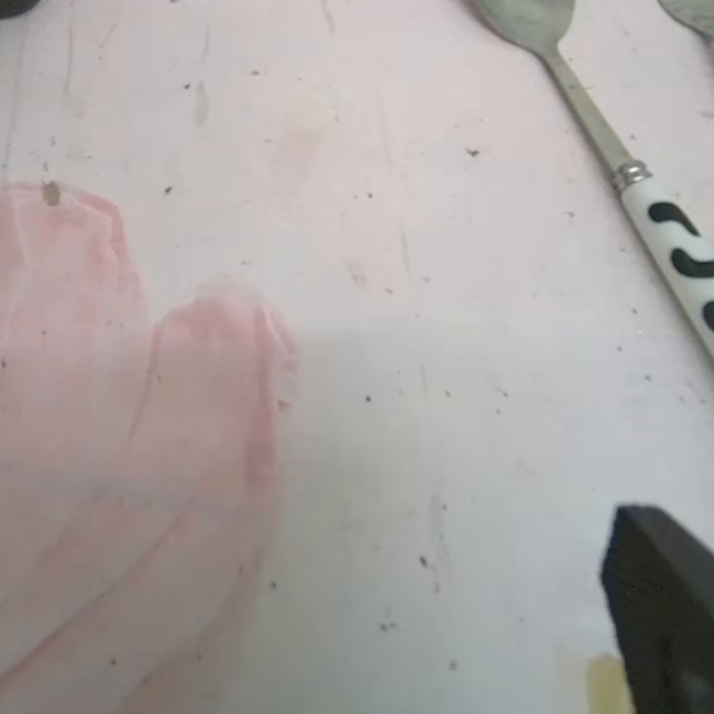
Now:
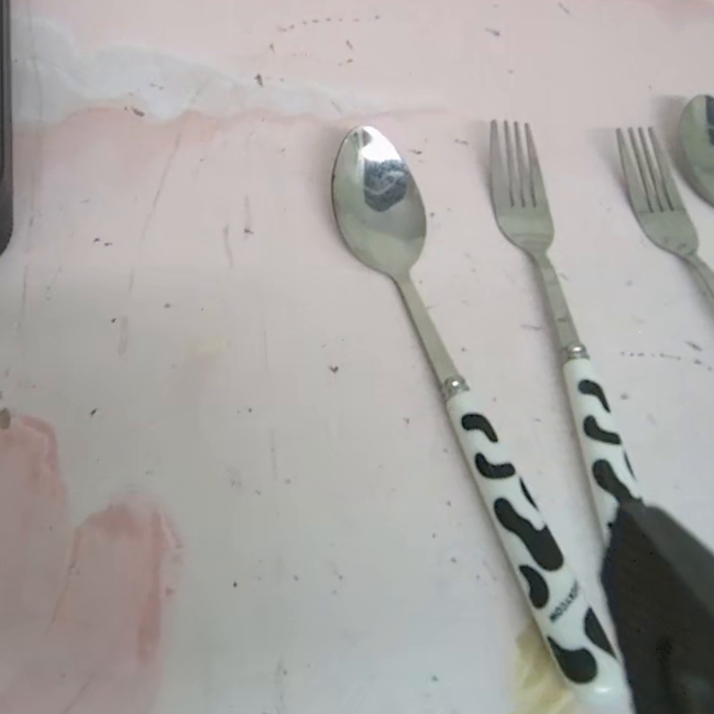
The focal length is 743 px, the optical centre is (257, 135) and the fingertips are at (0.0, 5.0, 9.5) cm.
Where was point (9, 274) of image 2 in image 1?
[49, 28]
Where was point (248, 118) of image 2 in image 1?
out of view
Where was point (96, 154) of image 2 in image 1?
out of view
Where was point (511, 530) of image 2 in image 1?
out of view
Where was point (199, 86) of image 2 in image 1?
out of view
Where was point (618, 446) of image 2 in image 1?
out of view
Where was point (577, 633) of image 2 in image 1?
out of view
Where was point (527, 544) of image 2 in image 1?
out of view
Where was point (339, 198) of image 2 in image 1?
out of view
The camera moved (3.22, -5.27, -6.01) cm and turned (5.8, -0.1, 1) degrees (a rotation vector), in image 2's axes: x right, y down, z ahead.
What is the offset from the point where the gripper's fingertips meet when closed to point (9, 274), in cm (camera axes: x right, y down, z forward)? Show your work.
Match in image 1: (49, 28)
Lens distortion: small, but non-square pixels can throw off triangulation
Depth ≈ 26.8 cm
Right of the camera ≈ -9.0 cm
Down from the camera ≈ 4.7 cm
Offset = (right, down, depth) − fingertips = (-9.0, 4.7, 26.8) − (0.0, 5.0, 9.5) = (-9.0, -0.3, 17.3) cm
If I closed now, would that point be between the fingertips? no
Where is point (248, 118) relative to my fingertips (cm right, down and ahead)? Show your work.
Match in image 1: out of view, so can't triangulate
Depth ≈ 32.9 cm
Right of the camera = (x − centre x) × depth ÷ focal length = (248 − 257) × 32.9 ÷ 743 = -0.4 cm
Down from the camera = (y − centre y) × depth ÷ focal length = (118 − 135) × 32.9 ÷ 743 = -0.8 cm
Offset = (right, down, depth) − fingertips = (-0.4, -0.8, 32.9) − (0.0, 5.0, 9.5) = (-0.4, -5.8, 23.4) cm
If I closed now, would that point be between the fingertips? no
